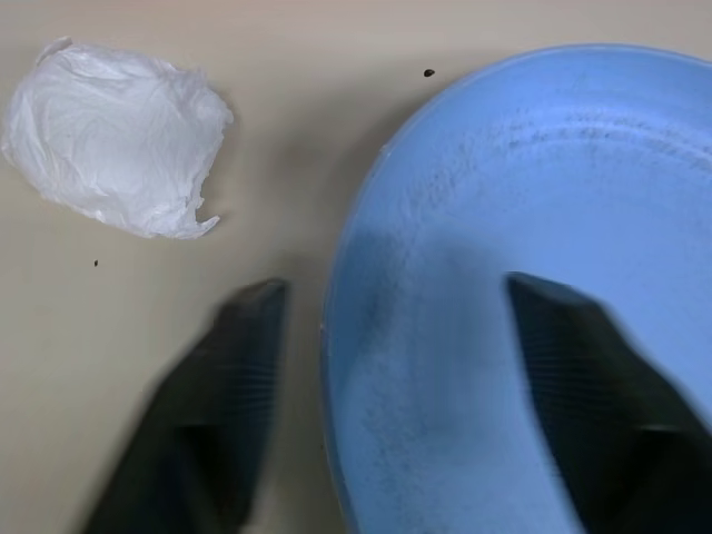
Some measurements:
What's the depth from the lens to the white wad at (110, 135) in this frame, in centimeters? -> Estimated at 12 cm.
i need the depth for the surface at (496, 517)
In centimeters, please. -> It's about 11 cm away.
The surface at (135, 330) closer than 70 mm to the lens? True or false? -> false
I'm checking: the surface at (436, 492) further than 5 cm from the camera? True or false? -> true
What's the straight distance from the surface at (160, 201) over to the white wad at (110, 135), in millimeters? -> That's roughly 23 mm.
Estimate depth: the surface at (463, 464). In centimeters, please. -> I'd say 11 cm.
